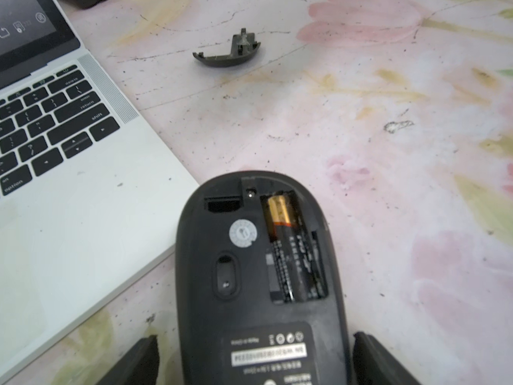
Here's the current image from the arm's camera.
By how much should the gripper move forward to bring its tips level with the battery?

About 0.015 metres.

Do you need to move left to be aligned with the battery? Reply YES or NO.

NO.

side-to-side offset of the upturned mouse from fingertips

Right by 0.001 metres.

